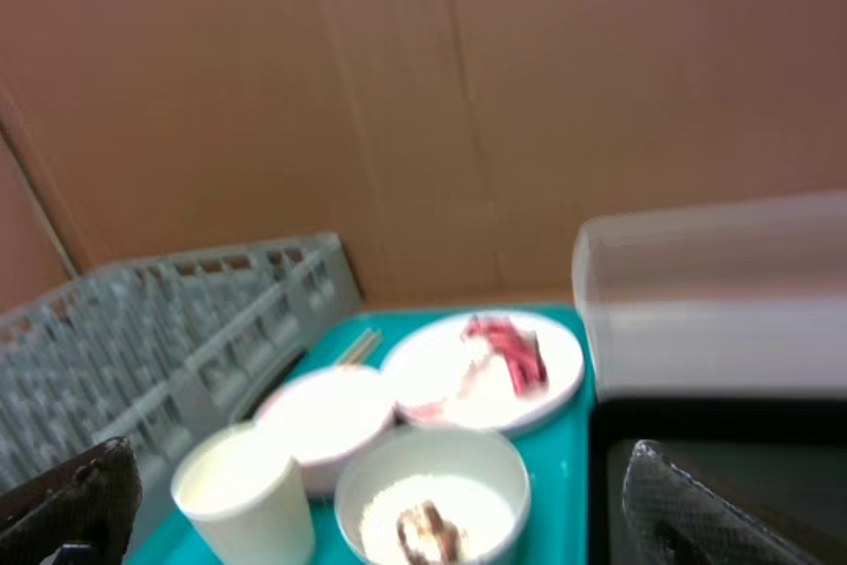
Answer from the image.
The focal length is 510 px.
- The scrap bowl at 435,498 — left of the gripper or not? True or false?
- False.
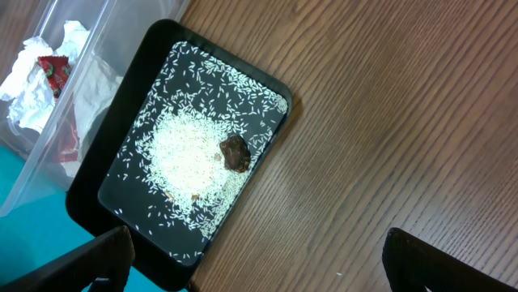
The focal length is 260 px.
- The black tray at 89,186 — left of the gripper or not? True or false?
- True.
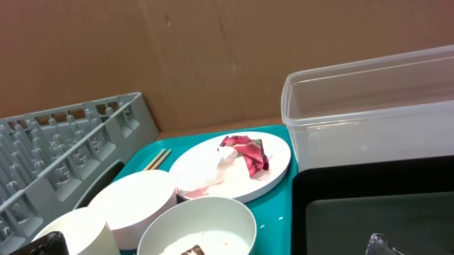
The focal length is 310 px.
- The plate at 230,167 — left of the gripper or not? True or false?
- False.
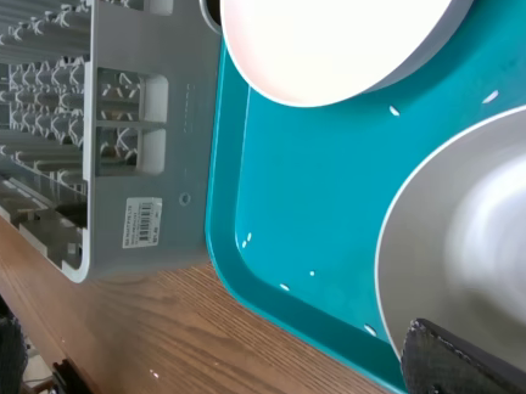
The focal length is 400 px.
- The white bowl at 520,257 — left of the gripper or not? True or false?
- False.
